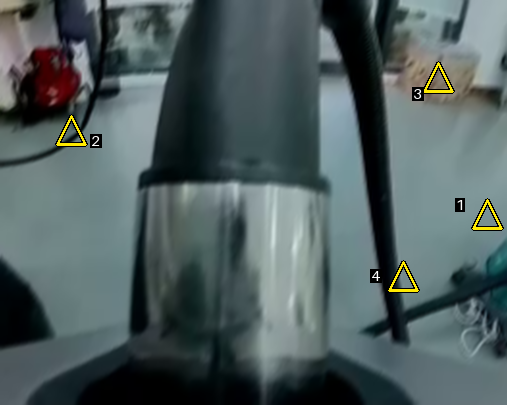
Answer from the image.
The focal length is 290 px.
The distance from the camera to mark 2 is 1.64 m.
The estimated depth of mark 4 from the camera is 1.03 m.
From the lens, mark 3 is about 2.29 m away.
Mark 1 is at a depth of 1.31 m.
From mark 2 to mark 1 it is 2.45 m.
